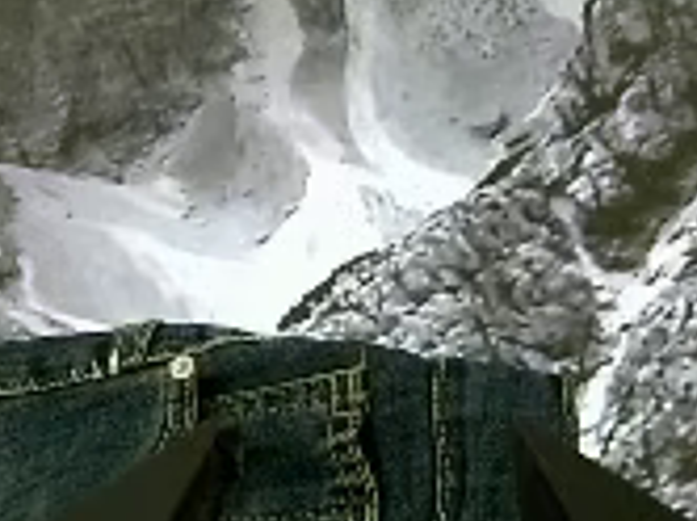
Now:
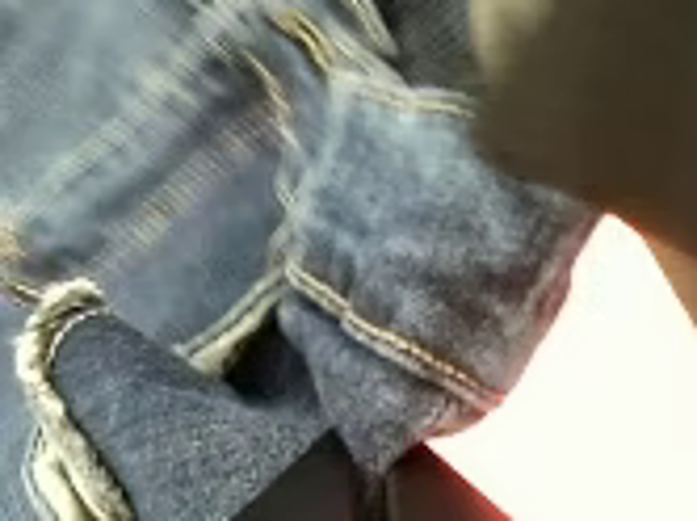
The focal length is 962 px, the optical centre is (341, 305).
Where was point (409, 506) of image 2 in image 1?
on the gripper
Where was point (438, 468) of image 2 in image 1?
on the gripper
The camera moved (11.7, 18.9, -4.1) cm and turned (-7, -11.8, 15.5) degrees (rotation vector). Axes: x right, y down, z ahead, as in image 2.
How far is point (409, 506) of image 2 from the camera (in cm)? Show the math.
Match in image 1: it moves with the camera, so can't triangulate
Estimated depth ≈ 12.5 cm
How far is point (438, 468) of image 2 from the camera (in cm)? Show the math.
Match in image 1: it moves with the camera, so can't triangulate
Estimated depth ≈ 13.8 cm
